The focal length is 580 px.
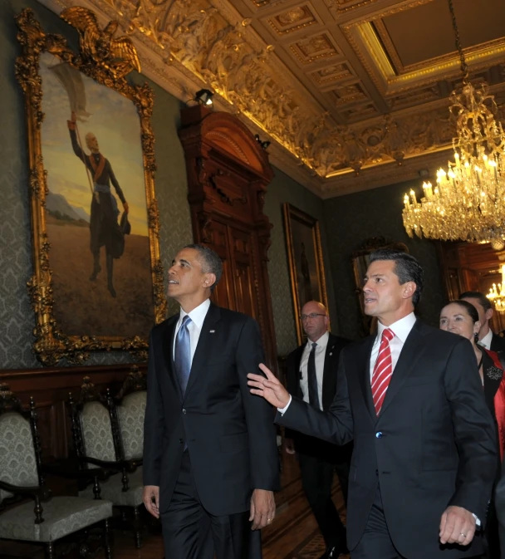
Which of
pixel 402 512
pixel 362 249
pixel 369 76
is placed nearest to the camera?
pixel 402 512

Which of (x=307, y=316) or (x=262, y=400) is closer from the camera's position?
(x=262, y=400)

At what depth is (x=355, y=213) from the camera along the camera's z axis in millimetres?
11820

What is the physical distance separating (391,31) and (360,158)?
329 centimetres

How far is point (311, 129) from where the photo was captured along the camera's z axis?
10938 mm

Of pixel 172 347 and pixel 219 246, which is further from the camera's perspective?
pixel 219 246

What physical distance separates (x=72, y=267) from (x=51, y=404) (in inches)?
44.2

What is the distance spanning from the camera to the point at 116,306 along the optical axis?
210 inches

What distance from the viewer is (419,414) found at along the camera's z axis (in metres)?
2.13

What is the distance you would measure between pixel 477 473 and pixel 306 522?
3.20 m

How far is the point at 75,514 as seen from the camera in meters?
3.50

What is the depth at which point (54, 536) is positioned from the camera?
3.34 m

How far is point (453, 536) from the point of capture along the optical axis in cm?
183

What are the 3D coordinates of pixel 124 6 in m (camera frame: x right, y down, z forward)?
(-1.33, -2.82, 6.04)

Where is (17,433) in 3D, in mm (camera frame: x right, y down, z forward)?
(-1541, 1006, 3824)

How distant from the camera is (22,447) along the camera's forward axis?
3824mm

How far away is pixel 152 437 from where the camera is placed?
2.67m

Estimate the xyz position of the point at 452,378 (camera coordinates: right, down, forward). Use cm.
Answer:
(73, 36, 213)

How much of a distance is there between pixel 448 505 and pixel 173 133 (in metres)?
5.74

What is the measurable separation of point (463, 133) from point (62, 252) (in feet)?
16.4

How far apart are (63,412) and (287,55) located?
6375 mm

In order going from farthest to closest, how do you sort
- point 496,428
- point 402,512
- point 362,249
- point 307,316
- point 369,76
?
point 362,249
point 369,76
point 307,316
point 496,428
point 402,512

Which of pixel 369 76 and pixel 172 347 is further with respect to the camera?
pixel 369 76
